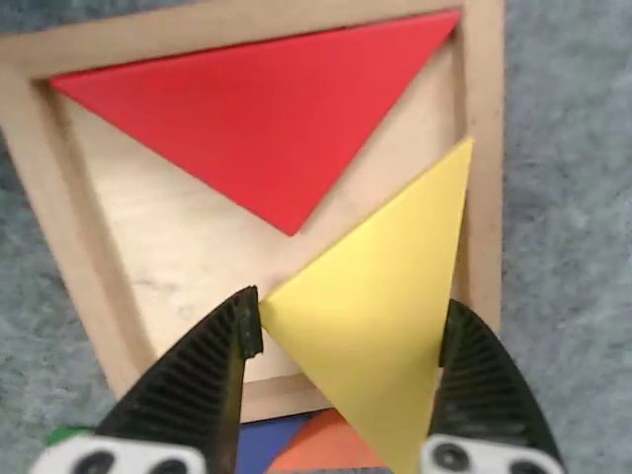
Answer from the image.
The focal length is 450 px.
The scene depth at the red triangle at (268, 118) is 0.118 meters.
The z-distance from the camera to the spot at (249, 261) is 0.138 meters.
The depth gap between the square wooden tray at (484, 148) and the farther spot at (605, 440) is 0.066 meters.
